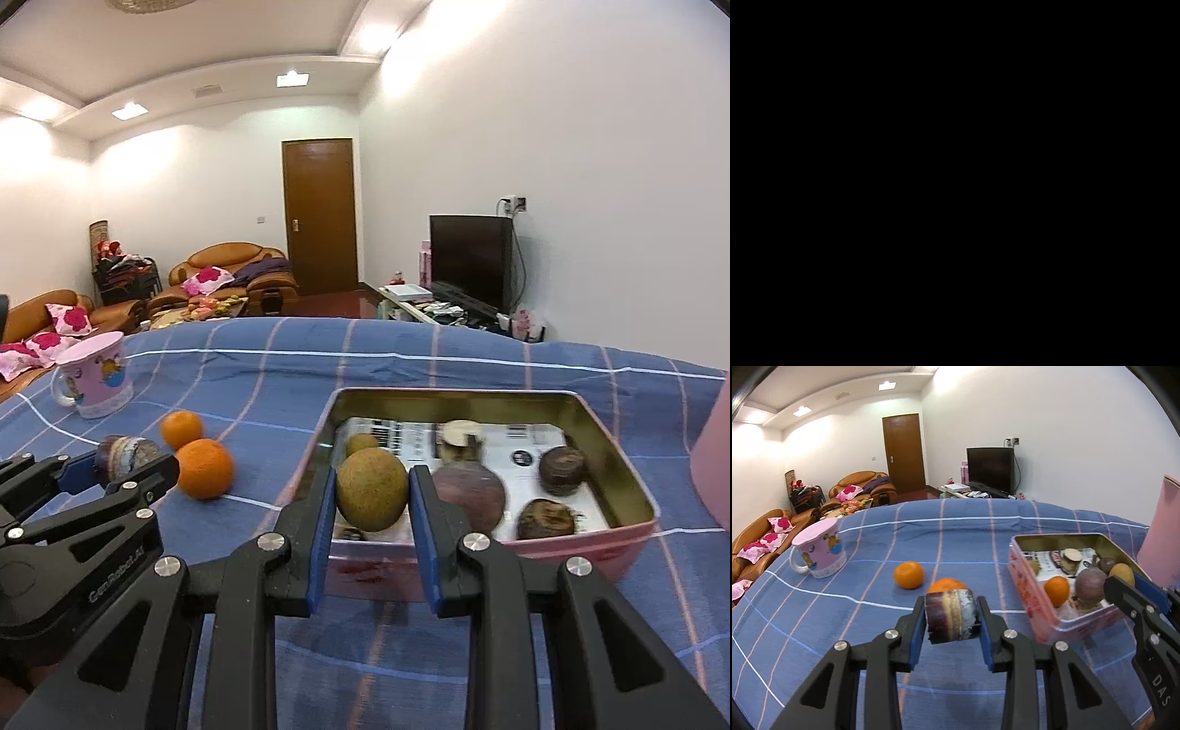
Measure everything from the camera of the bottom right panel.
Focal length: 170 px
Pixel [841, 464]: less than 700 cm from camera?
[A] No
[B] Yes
[B] Yes
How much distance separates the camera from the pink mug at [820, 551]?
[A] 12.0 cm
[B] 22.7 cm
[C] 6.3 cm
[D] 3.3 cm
[B] 22.7 cm
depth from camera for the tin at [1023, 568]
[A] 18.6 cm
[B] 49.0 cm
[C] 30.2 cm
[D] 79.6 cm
[A] 18.6 cm
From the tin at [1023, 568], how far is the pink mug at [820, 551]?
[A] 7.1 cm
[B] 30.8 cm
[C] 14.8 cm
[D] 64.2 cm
[B] 30.8 cm
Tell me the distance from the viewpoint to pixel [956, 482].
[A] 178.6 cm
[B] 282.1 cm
[B] 282.1 cm
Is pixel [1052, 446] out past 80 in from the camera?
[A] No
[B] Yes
[A] No
